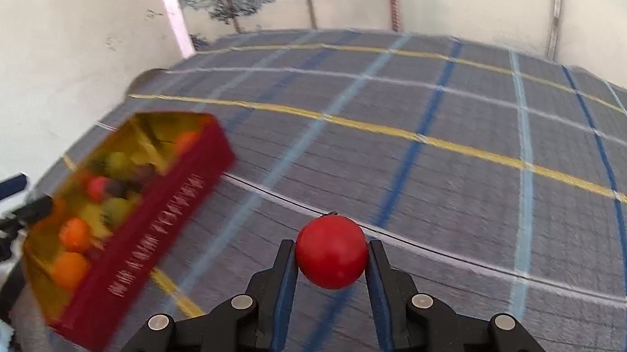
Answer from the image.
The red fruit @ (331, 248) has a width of 3.1 centimeters.
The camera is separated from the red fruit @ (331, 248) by 10.8 centimeters.
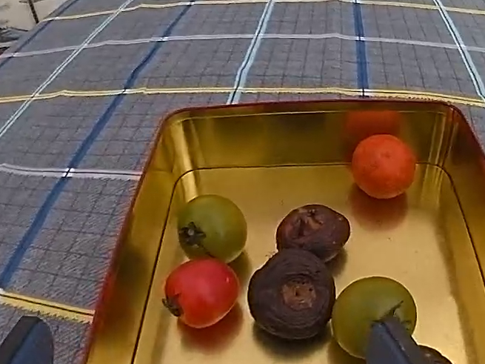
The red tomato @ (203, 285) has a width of 3.3 centimeters.
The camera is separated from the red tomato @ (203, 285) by 19.9 centimeters.
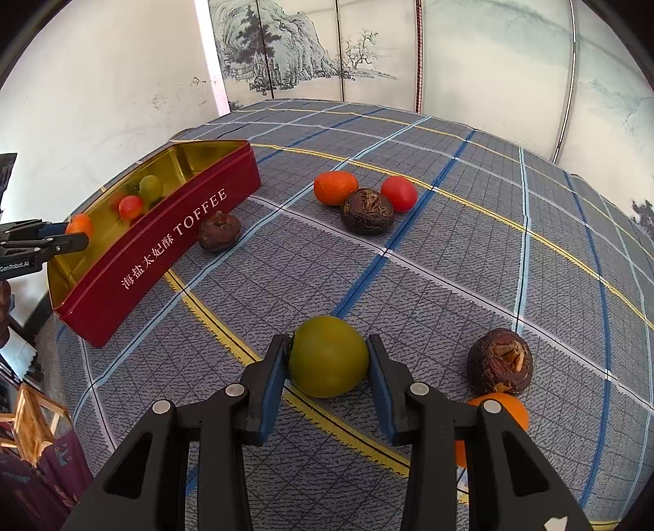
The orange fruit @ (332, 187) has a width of 3.6 centimeters.
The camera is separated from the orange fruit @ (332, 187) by 19.1 centimeters.
